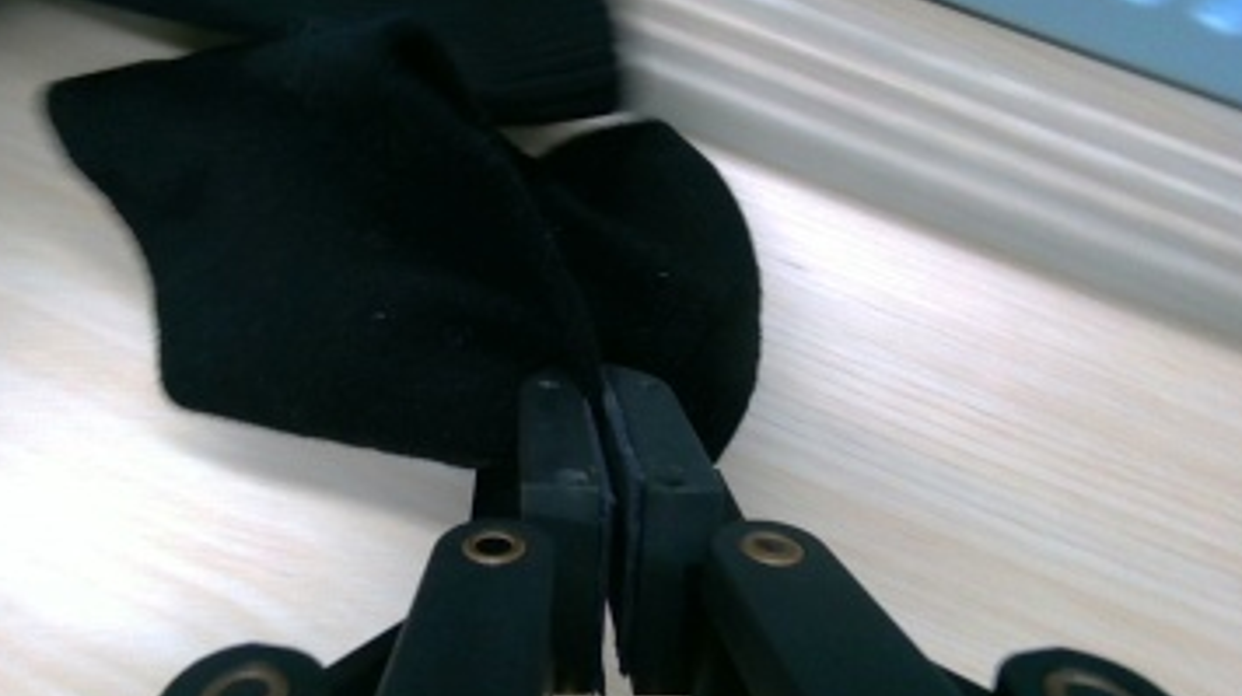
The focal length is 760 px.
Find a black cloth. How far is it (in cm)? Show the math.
Position in the image: (393, 264)
Endpoints: (147, 261), (744, 226)
Apparent size = sqrt((744 - 147)^2 + (261 - 226)^2) = 598 px
Real size: about 10.5 cm
Distance from the camera = focal length * real size / apparent size = 760 * 10.5 / 598 = 13.3 cm
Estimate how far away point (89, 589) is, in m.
0.140
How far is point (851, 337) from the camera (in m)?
0.143
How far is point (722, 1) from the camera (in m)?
0.154
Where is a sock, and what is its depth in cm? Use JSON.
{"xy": [512, 12], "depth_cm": 15.5}
